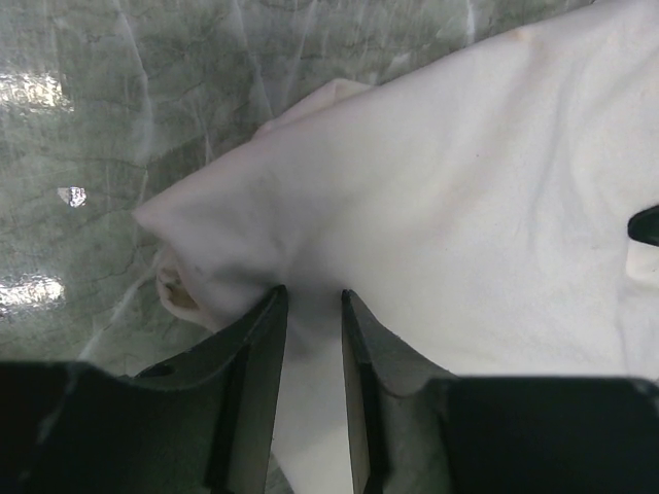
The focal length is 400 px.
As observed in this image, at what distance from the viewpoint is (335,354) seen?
0.16m

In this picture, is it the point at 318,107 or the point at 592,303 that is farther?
the point at 592,303

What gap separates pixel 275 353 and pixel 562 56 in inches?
6.18

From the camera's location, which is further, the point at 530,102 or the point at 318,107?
the point at 530,102

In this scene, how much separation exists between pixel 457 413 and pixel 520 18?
0.18 metres

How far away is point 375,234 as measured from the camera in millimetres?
151

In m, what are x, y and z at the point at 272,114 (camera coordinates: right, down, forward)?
(-0.019, -0.045, 0.135)

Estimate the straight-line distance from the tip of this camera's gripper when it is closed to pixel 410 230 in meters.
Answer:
0.04

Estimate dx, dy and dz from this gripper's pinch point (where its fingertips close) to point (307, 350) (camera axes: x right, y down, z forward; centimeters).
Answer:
(-0.2, 2.1, 0.7)

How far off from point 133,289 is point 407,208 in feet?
0.33

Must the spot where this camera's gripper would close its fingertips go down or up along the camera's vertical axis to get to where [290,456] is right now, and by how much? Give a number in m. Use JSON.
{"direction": "down", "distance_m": 0.071}

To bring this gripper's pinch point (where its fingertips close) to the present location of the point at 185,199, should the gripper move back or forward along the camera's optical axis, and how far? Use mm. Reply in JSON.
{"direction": "back", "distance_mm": 23}

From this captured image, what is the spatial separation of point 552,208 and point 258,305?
135 mm

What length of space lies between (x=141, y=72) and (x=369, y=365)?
10.4 cm

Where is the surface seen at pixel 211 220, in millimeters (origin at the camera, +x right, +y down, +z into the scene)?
(-37, -9, 128)

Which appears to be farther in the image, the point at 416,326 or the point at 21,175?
the point at 416,326

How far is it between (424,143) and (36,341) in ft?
0.48

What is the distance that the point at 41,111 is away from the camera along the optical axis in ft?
0.36

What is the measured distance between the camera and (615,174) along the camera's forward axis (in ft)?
0.61

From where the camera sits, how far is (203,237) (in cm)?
12.8

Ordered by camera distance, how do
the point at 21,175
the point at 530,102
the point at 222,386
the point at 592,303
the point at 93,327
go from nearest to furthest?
the point at 222,386
the point at 21,175
the point at 93,327
the point at 530,102
the point at 592,303

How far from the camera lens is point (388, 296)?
160 millimetres

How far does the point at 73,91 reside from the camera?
111mm

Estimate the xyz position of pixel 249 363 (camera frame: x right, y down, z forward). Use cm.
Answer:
(-1.7, 2.4, 8.5)

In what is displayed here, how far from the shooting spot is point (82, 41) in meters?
0.11

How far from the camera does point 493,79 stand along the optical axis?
0.500ft

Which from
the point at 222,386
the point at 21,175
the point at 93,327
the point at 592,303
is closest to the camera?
the point at 222,386
